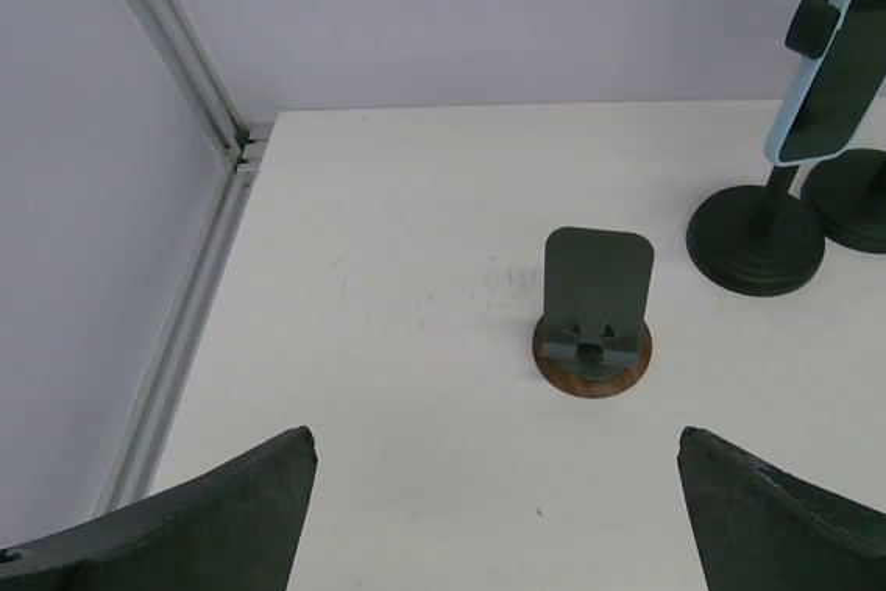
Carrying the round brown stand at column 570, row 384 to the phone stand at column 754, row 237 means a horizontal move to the right in the frame.
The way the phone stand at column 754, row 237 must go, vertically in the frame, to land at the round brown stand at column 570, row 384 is down.
